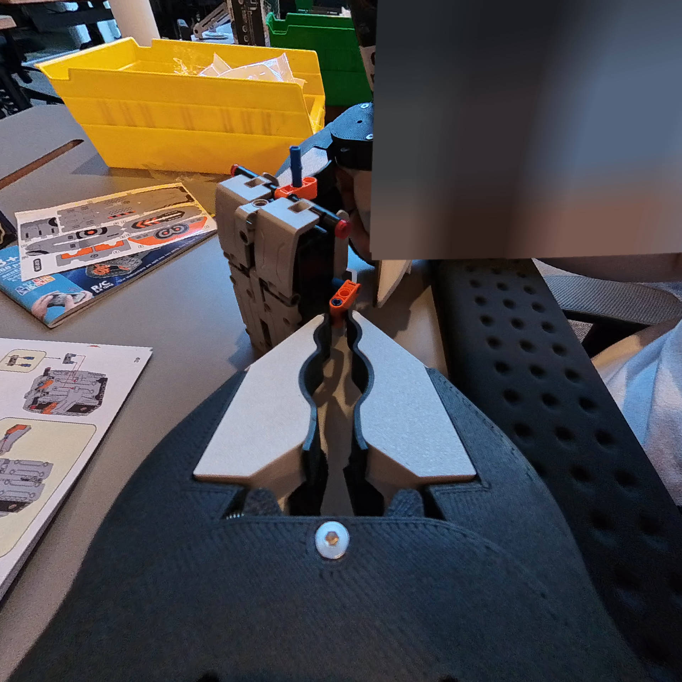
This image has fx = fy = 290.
How far into the scene is the spot at pixel x=288, y=117, counting from the camera? Answer in cm. Reply in plain English.
Looks like 33.1 cm.
How far into the scene is the spot at pixel x=280, y=516, counting from the camera? Answer in cm. Reply in plain English.
Looks like 5.4 cm.
How far into the scene is the spot at pixel x=443, y=361, counting from the camera? Answer in cm. Reply in plain English.
Looks like 21.8 cm.
